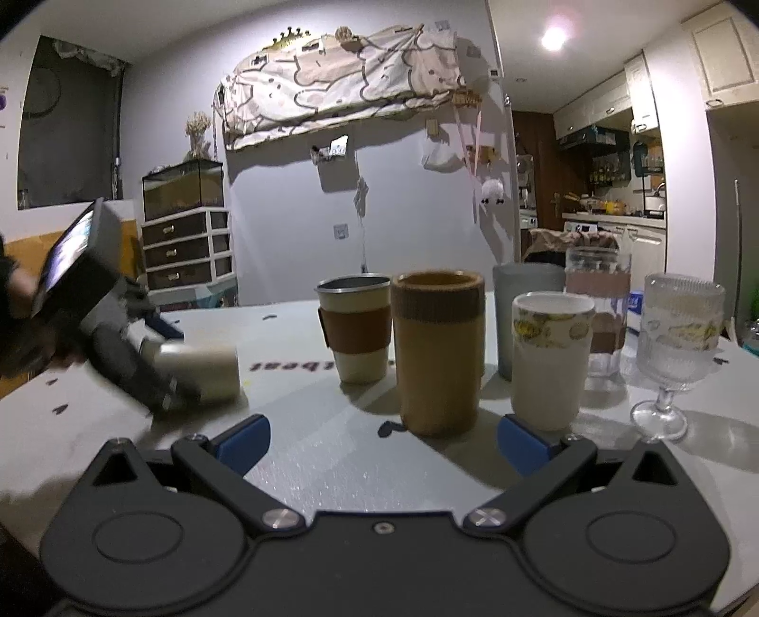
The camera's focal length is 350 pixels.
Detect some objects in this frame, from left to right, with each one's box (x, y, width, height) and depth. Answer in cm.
1. drawer cabinet: [142, 212, 65, 35], 108.2 cm
2. glass tank: [143, 159, 81, 62], 107.0 cm
3. drawer cabinet: [145, 237, 64, 32], 110.9 cm
4. drawer cabinet: [148, 262, 64, 28], 113.3 cm
5. patterned fabric cover: [214, 25, 250, 125], 106.6 cm
6. brown cup: [391, 271, 94, 165], 23.2 cm
7. white plush toy: [481, 178, 23, 29], 114.3 cm
8. gray cup: [493, 263, 72, 118], 30.5 cm
9. white cup: [511, 292, 84, 138], 21.4 cm
10. patterned fabric cover: [522, 228, 97, 32], 117.2 cm
11. drawer cabinet: [554, 72, 78, 68], 167.4 cm
12. clear glass cup: [565, 247, 66, 130], 29.2 cm
13. drawer cabinet: [625, 54, 33, 79], 134.7 cm
14. drawer cabinet: [627, 226, 39, 64], 162.0 cm
15. clear glass cup: [631, 273, 94, 166], 17.5 cm

